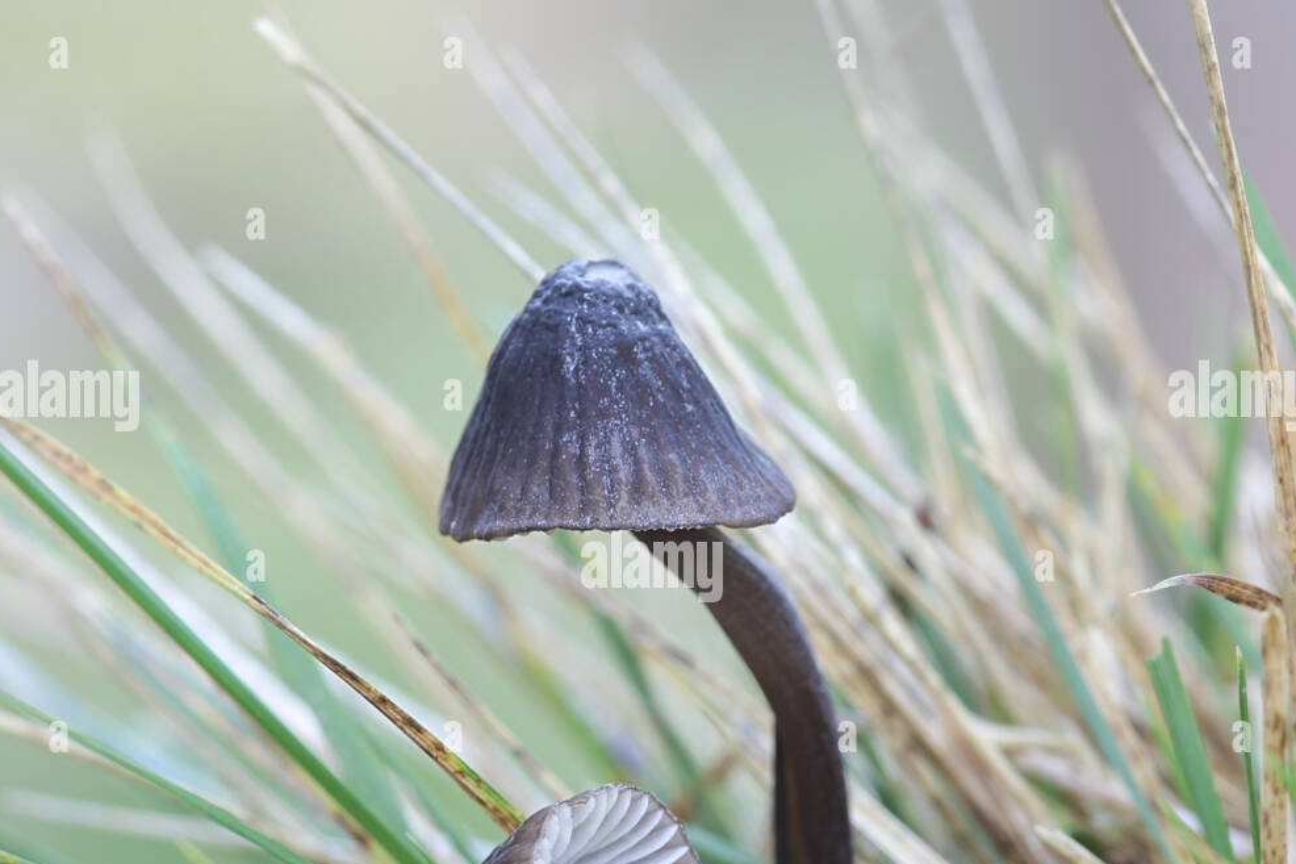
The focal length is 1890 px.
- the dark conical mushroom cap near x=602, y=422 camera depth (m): 0.111
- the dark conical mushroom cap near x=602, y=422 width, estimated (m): 0.019
